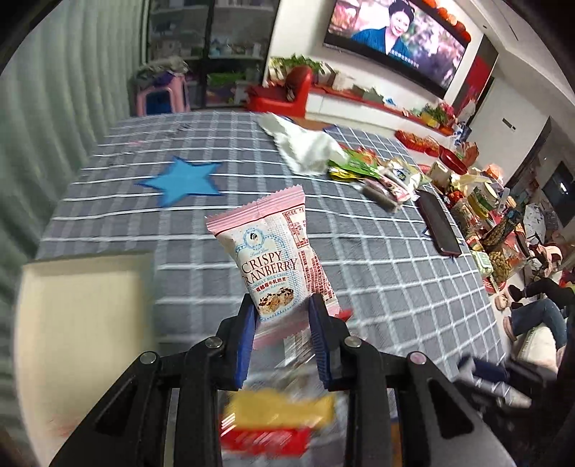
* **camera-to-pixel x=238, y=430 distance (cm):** 13
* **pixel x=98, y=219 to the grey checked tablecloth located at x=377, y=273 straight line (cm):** 38
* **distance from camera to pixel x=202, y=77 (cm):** 122
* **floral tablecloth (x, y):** No floral tablecloth in view.
